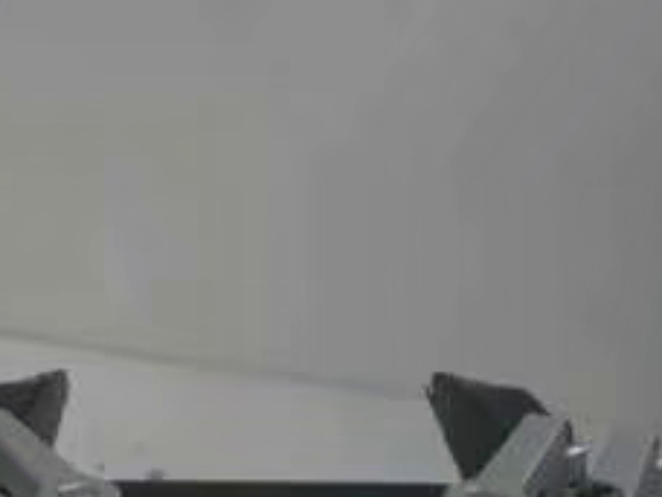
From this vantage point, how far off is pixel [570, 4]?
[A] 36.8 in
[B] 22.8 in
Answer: B
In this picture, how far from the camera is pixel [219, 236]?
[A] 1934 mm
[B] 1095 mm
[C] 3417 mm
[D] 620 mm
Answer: D
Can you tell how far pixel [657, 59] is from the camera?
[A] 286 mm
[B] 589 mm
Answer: B
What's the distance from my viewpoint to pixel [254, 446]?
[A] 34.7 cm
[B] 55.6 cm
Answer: B
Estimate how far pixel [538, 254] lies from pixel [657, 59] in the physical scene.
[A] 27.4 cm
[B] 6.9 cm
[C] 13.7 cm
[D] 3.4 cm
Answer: C
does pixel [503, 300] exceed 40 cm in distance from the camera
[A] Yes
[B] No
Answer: A
